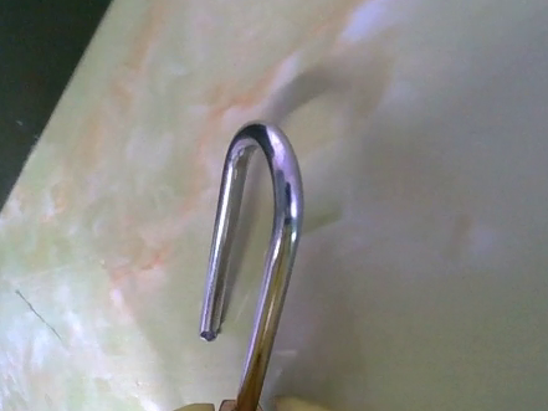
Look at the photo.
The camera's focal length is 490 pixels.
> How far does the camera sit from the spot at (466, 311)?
About 70 millimeters
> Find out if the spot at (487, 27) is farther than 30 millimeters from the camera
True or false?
True
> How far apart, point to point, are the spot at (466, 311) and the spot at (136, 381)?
About 98 millimeters
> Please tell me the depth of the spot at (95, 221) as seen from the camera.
About 137 millimeters
